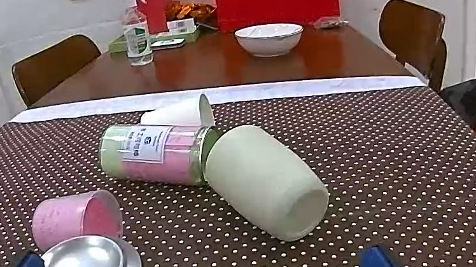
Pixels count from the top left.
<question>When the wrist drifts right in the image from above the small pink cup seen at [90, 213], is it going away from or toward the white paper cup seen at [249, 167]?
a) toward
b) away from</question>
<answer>a)</answer>
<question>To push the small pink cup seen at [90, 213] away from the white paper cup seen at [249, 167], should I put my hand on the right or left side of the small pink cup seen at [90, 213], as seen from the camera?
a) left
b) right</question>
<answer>b)</answer>
